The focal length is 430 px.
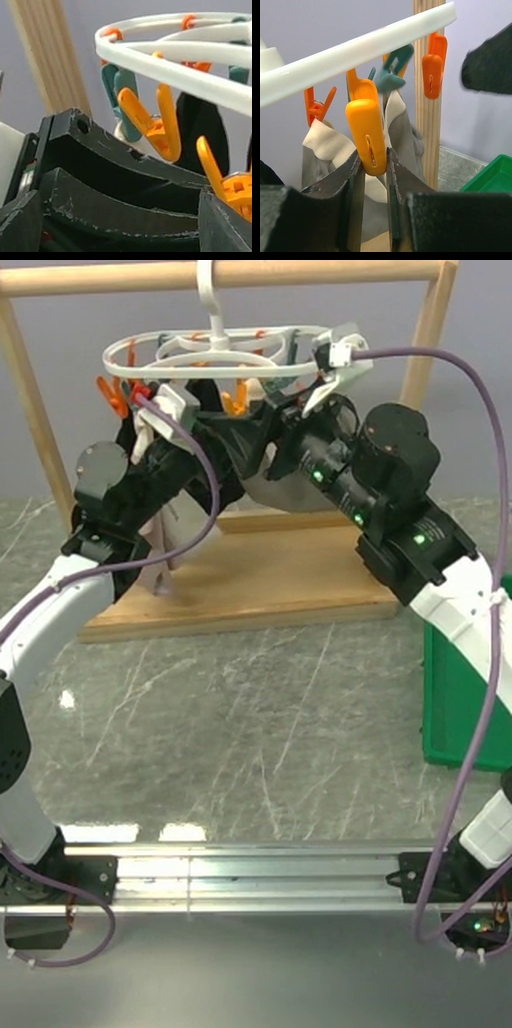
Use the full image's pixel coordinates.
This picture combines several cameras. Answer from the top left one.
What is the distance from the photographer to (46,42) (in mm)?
412

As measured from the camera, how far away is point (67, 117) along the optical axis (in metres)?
0.202

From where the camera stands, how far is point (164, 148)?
0.274 metres

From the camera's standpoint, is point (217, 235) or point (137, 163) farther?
point (137, 163)

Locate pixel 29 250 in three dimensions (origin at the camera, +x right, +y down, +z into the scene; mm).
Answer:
(-30, 38, 129)

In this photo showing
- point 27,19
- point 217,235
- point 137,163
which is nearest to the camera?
point 217,235

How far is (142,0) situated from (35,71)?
313 millimetres

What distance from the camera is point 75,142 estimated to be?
0.640ft

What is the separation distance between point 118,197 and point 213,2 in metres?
0.443

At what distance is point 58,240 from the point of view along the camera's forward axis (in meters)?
0.178

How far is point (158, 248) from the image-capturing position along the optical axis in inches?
7.64

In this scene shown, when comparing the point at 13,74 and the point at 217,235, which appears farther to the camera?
the point at 13,74

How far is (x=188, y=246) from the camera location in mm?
197

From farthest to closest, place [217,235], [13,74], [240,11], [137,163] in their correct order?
[13,74] → [240,11] → [137,163] → [217,235]

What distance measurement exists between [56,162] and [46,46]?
0.240 m

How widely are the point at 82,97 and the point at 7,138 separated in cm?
26.8

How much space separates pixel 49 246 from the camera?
18.2 centimetres

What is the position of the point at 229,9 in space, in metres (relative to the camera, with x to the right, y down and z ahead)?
(0.137, -0.154, 0.572)

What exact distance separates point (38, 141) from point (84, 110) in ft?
0.898

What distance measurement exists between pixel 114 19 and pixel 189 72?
55.8 centimetres

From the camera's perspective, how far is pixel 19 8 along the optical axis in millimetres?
384

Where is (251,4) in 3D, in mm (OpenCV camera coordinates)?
(158, -153, 546)

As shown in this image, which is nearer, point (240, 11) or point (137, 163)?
point (137, 163)
